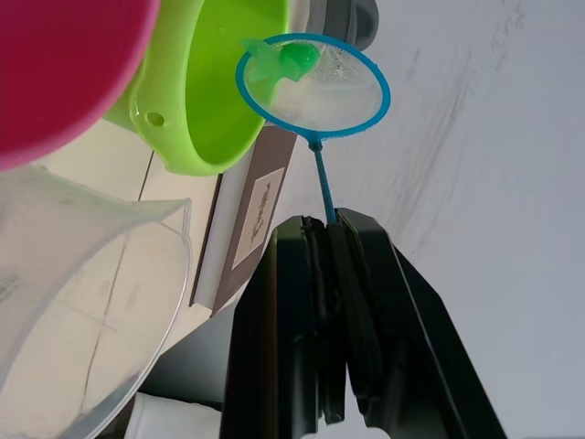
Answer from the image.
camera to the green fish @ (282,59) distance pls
7.0 in.
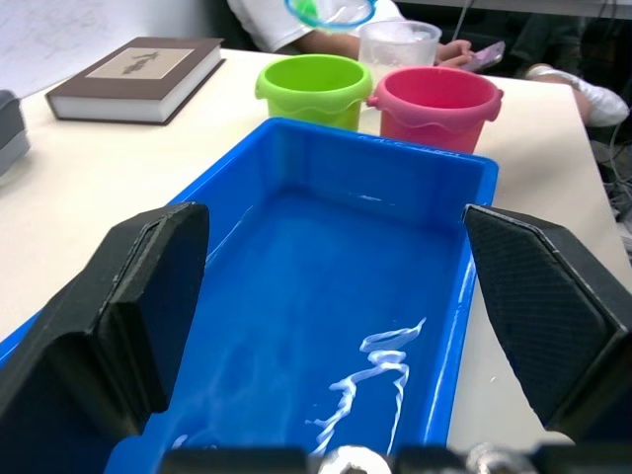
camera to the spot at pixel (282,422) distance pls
8.3 in.
